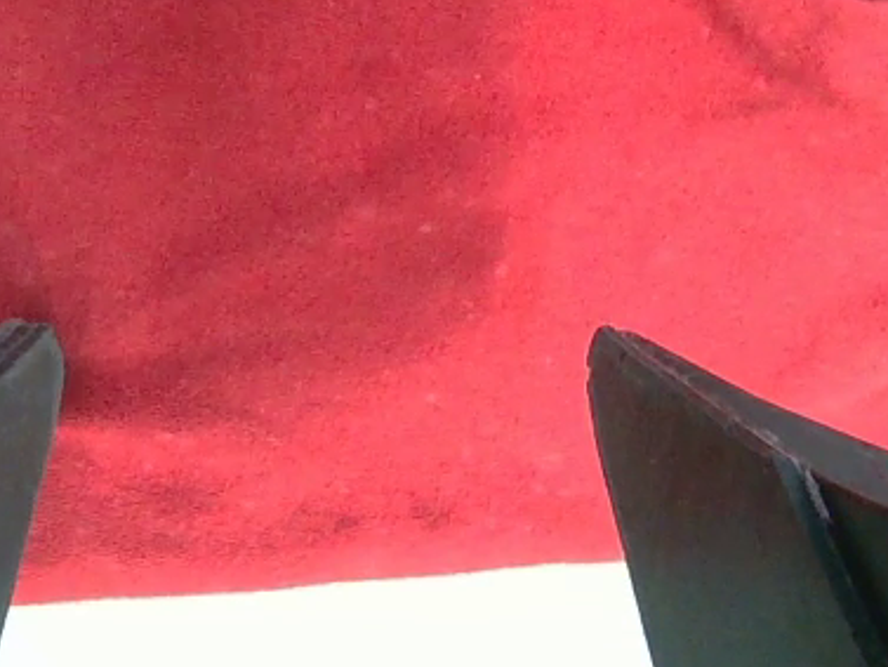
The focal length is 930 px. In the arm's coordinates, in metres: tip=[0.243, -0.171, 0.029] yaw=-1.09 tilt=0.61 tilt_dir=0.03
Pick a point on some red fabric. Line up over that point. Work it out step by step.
Red fabric: at (309, 38)
Where the gripper would land: (295, 314)
Offset right in the picture ~ 0.003 m
Offset up in the picture ~ 0.048 m
Picture right, in the arm's axes = (cos(yaw), sin(yaw)) = (cos(-1.09), sin(-1.09)) = (0.462, -0.887)
Picture up, in the arm's axes = (-sin(yaw), cos(yaw)) = (0.887, 0.462)
Move = offset right * picture right + offset up * picture up = 0.003 * (0.462, -0.887) + 0.048 * (0.887, 0.462) = (0.044, 0.020) m
New position = tip + move = (0.243, -0.171) + (0.044, 0.020) = (0.287, -0.151) m
Distance to move = sqrt(0.044**2 + 0.020**2) = 0.048 m
Lined up already (within 0.02 m)? 0.048 >= 0.02, so no
